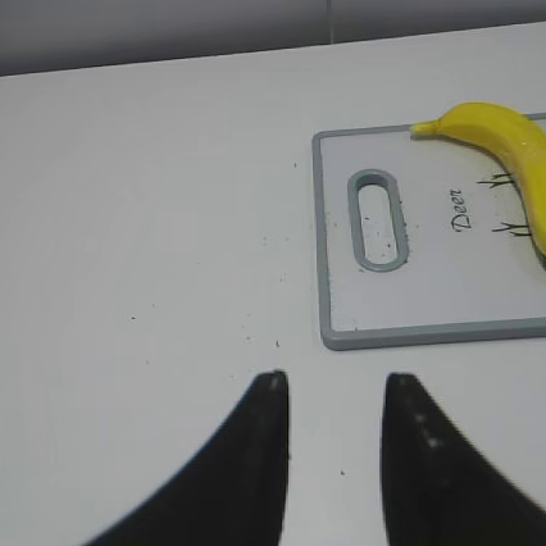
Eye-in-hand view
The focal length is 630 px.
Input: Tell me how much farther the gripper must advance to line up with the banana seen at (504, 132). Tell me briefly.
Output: The banana: 39.4 centimeters.
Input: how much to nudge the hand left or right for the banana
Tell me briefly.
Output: About 13.5 centimeters to the right, I think.
